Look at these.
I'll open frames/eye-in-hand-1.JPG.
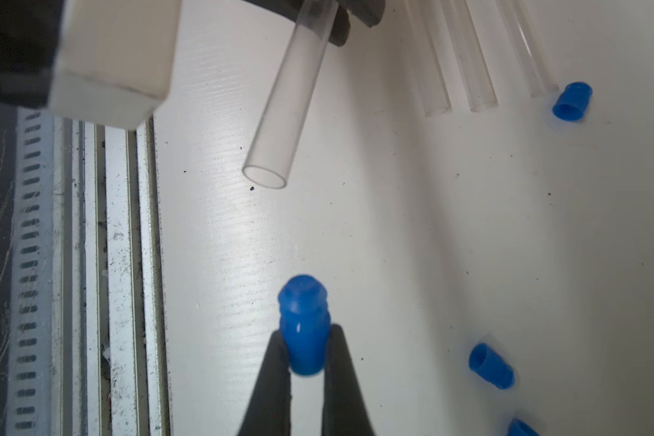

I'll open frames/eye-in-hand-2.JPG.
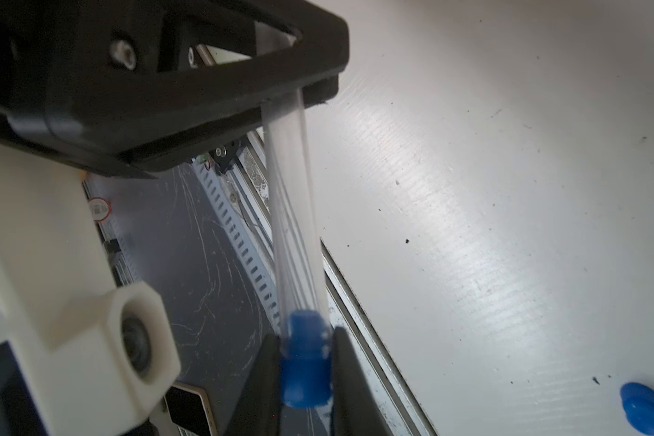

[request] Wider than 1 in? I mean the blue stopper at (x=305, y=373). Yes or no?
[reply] No
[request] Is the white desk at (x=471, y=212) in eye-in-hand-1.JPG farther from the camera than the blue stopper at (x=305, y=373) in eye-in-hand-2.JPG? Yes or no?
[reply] Yes
